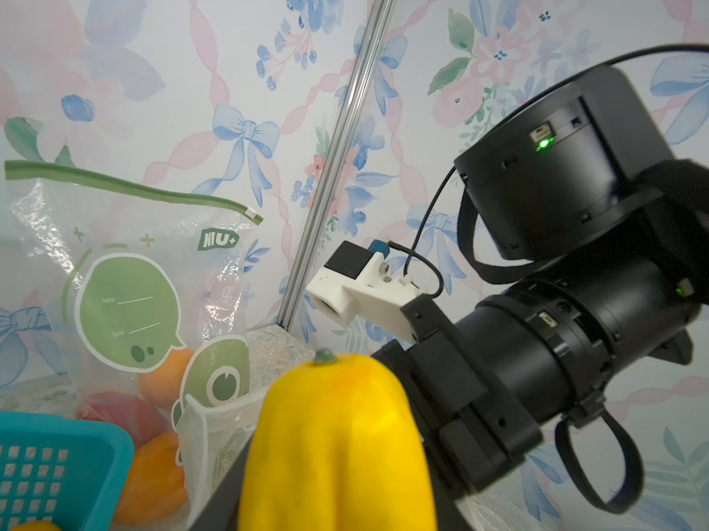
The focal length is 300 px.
The surface at (628, 309): less than 57 millimeters from camera? Answer: Nope
Which of the surface at (551, 335) and the surface at (328, 97) is the camera farther from? Answer: surface at (328, 97)
How much distance lies between the surface at (551, 335) and the surface at (118, 106), point to point (mm)? Answer: 491
The surface at (677, 494) to the surface at (208, 396), how far (mm)? Answer: 680
What's the z-distance of the surface at (597, 333) from the camera (mm)? Answer: 138
Which is nearer to the camera, would you say: the surface at (118, 106) or the surface at (677, 494)? Answer: surface at (118, 106)
Kindly provide the distance between the surface at (597, 333) and the surface at (628, 309). Use mm. Answer: 16
Please tell me the depth of the surface at (208, 396) as seen from the camera. Use mm. Answer: 328
